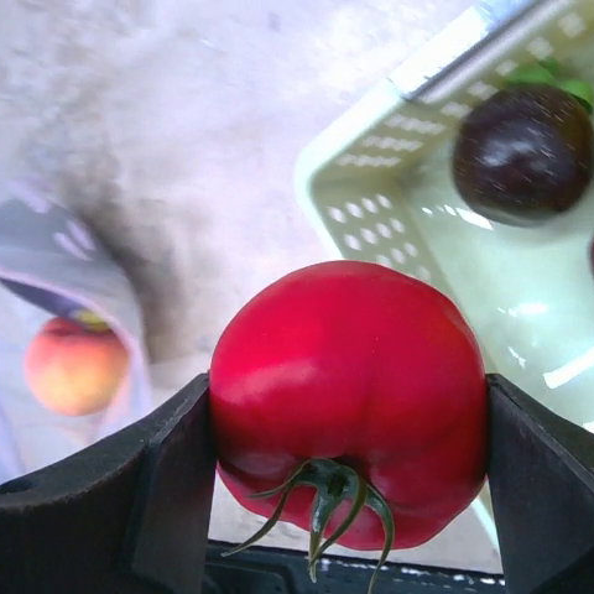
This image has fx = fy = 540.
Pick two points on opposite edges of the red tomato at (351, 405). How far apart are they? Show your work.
True size ≈ 6.7 cm
Edge pixels: (210, 405), (486, 405)
Size in pixels = 486 − 210 = 276 px
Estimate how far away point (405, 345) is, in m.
0.124
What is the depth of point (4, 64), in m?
0.438
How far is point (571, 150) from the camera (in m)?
0.214
